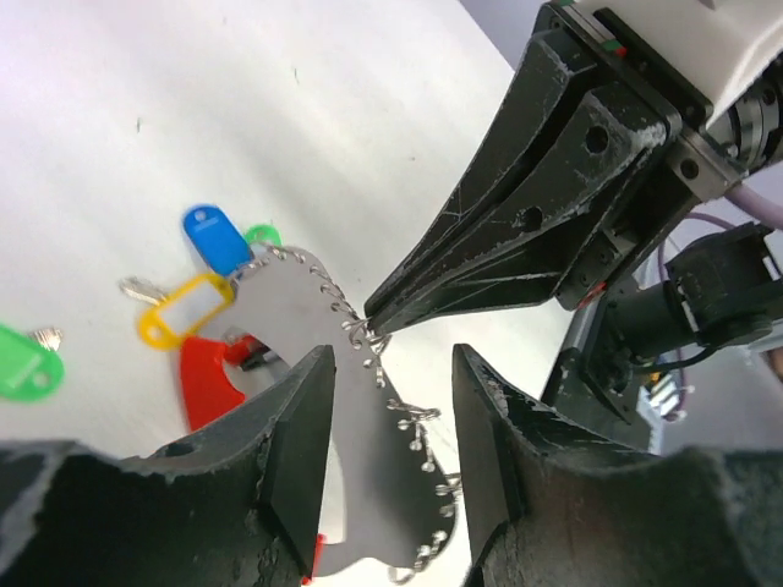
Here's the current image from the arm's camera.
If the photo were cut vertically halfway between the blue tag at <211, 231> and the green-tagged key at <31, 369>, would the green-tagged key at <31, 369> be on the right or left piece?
left
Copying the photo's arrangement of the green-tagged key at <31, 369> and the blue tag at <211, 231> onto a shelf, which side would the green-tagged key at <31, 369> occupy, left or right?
left
